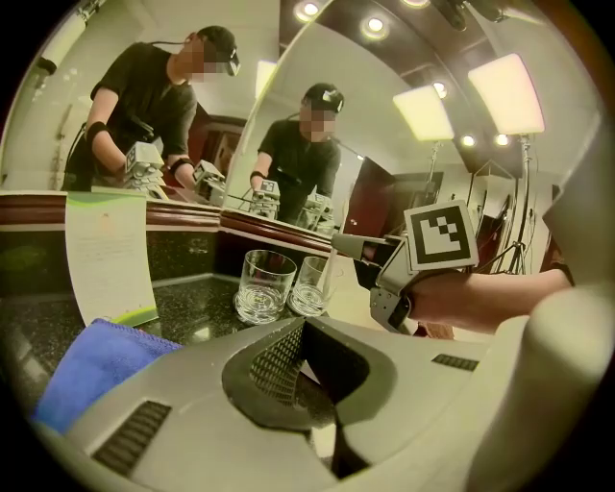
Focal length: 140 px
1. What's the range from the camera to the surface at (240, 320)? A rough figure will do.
Roughly 0.19 metres.
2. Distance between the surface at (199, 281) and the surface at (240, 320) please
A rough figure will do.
Close to 0.12 metres.
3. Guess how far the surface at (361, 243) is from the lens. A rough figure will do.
It's 0.19 metres away.
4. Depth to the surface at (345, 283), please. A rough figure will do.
It's 0.36 metres away.
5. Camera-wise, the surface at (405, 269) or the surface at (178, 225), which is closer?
That's the surface at (405, 269).
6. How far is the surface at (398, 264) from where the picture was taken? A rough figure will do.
It's about 0.13 metres away.
